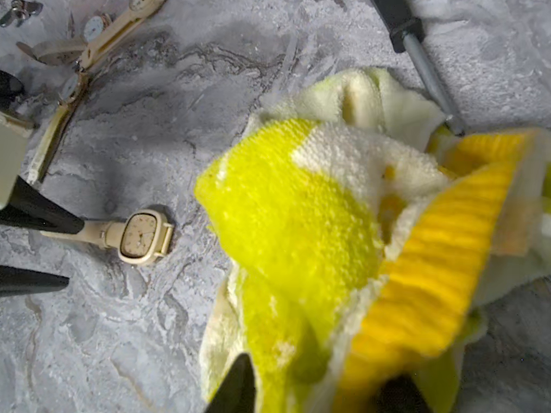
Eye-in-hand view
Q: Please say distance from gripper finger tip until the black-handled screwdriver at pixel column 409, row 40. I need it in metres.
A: 0.167
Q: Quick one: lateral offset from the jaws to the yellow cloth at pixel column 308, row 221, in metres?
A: left: 0.004
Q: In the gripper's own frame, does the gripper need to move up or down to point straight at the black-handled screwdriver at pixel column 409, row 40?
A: up
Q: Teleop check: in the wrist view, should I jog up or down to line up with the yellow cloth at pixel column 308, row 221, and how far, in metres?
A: up: 0.022
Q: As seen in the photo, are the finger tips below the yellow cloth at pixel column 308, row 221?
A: yes
